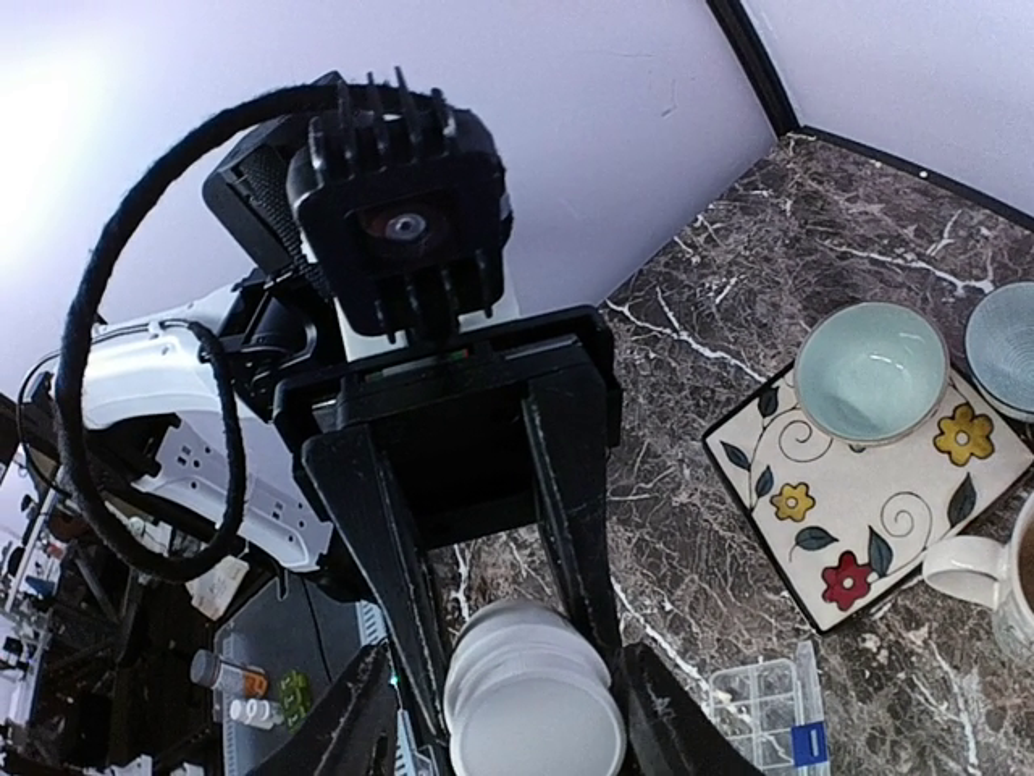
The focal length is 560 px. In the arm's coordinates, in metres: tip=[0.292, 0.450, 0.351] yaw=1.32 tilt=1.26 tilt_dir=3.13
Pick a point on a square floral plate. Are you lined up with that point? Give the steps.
Square floral plate: pixel (845, 518)
Spot straight below the gripper: (504, 670)
Gap right in the picture ≈ 0.069 m
Gap up in the picture ≈ 0.141 m
Picture right, in the arm's axes = (cos(yaw), sin(yaw)) = (cos(1.32), sin(1.32)) = (0.248, 0.969)
Picture up, in the arm's axes = (-sin(yaw), cos(yaw)) = (-0.969, 0.248)
Move = gap right × picture right + gap up × picture up = 0.069 × (0.248, 0.969) + 0.141 × (-0.969, 0.248) = (-0.120, 0.102) m
Target = tip + move = (0.292, 0.450) + (-0.120, 0.102) = (0.172, 0.552) m
Length of the move = √((-0.120)² + 0.102²) = 0.157 m
Lined up (within 0.02 m)? 0.157 ≥ 0.02, so no
